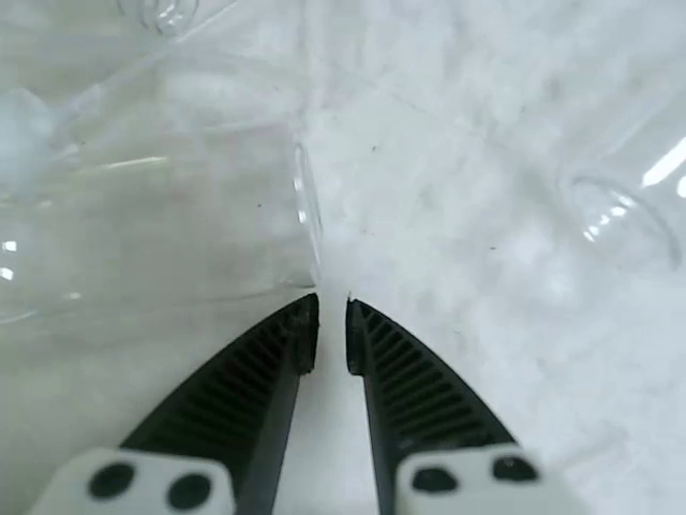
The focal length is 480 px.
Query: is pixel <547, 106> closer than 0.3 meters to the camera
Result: yes
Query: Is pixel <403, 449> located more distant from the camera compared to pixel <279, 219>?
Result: no
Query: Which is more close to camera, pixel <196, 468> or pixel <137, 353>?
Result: pixel <196, 468>
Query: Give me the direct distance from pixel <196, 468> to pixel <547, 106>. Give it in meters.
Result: 0.126 meters
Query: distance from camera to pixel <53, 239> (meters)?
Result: 0.134 meters
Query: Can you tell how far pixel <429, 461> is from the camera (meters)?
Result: 0.078 meters
